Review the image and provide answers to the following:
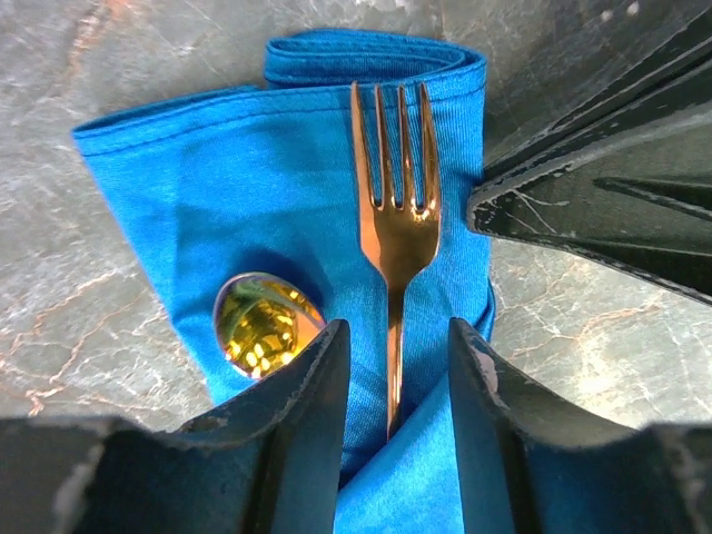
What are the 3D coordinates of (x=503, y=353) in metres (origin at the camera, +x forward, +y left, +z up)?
(0.174, -0.055, -0.032)

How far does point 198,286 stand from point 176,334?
35 millimetres

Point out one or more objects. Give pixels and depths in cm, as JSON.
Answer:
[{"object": "napkin", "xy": [247, 178], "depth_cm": 13.4}, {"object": "copper-gold fork", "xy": [396, 211], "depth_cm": 13.5}]

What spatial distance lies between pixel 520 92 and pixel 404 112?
0.040 meters

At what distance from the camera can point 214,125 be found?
0.127 meters

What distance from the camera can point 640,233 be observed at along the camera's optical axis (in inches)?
4.20

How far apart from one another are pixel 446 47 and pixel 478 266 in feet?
0.205

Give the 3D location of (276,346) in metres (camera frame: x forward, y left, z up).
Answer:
(0.151, 0.024, -0.025)

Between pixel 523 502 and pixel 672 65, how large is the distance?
0.302ft

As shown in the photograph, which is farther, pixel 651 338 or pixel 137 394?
pixel 137 394

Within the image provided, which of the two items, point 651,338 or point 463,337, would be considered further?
point 651,338

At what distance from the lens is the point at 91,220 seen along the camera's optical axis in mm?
160

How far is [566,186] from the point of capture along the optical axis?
105 mm

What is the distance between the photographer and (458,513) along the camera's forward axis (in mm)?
181

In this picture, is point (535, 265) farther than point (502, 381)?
Yes

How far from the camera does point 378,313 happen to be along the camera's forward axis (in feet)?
0.508

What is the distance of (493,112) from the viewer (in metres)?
0.137

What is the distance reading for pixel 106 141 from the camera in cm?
12.9
